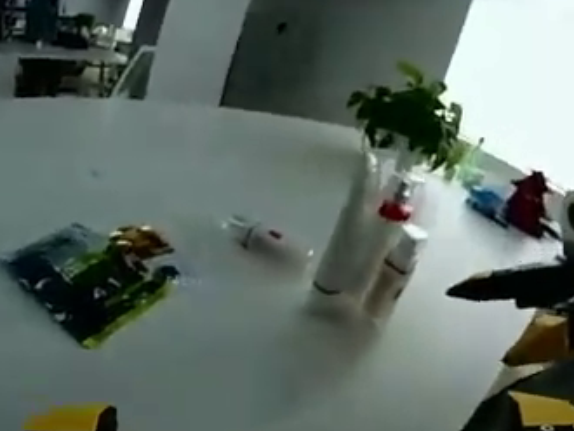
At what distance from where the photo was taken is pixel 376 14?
105.01 inches

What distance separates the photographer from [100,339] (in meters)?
0.266

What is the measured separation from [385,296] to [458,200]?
89.3 cm

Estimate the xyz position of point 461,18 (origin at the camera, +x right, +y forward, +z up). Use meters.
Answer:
(1.258, 2.205, 1.475)

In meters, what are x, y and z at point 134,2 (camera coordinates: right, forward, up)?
(-2.482, 4.847, 3.443)

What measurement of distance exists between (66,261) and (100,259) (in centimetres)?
3.7

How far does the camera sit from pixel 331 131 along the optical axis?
1.501 metres

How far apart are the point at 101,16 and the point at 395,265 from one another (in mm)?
6505

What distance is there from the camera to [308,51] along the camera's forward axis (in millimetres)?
3160

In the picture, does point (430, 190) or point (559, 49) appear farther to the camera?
point (559, 49)

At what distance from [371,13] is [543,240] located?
2.430 m

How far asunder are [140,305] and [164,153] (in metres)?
0.447

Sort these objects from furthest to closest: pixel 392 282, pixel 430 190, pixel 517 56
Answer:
pixel 517 56, pixel 430 190, pixel 392 282

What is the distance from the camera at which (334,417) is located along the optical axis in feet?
0.876

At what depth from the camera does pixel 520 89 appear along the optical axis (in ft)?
6.661

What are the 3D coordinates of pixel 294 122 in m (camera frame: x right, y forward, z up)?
(0.029, 1.432, 0.370)

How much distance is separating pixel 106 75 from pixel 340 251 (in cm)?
357.5

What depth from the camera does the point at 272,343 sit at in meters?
0.330

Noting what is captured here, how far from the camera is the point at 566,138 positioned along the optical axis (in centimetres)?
184.3

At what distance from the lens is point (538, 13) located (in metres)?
1.818

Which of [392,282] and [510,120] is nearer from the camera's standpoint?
[392,282]

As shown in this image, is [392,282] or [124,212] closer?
[392,282]

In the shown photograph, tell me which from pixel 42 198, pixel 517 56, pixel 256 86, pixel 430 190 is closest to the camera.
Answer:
pixel 42 198
